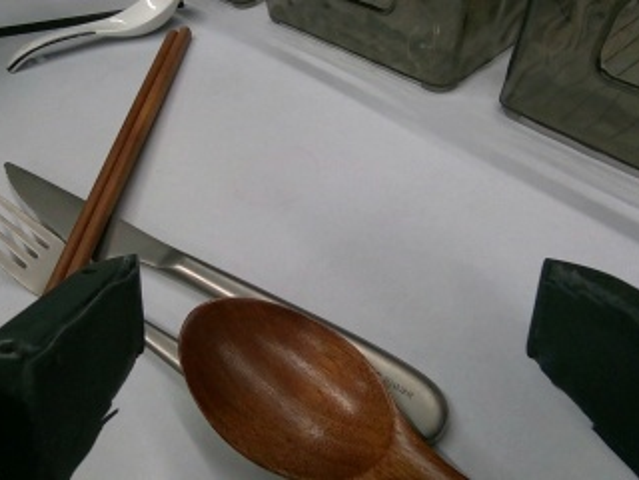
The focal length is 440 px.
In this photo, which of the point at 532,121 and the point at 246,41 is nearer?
the point at 532,121

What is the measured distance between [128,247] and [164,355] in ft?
0.171

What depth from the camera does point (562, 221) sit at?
167 mm

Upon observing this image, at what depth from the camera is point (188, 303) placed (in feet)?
0.515

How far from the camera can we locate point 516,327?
142mm

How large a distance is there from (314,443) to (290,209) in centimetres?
9.8

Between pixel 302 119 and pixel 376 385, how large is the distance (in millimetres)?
146

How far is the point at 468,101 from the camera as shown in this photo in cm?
21.7

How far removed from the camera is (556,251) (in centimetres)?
15.9

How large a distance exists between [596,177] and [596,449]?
0.106m

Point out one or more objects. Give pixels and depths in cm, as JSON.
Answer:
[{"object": "knife", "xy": [198, 275], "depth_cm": 16.1}, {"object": "chopsticks", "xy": [122, 151], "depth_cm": 20.5}, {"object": "spoon", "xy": [288, 391], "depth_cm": 11.7}]

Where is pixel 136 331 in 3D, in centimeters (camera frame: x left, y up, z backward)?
(3.6, -1.8, -8.3)

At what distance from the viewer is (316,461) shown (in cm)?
11.0

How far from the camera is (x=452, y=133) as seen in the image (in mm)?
204

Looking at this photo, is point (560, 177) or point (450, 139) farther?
point (450, 139)

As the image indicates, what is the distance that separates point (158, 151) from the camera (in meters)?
0.218

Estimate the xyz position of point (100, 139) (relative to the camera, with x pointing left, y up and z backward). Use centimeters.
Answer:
(12.0, 5.5, -23.0)

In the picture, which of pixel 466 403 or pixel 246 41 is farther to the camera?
pixel 246 41
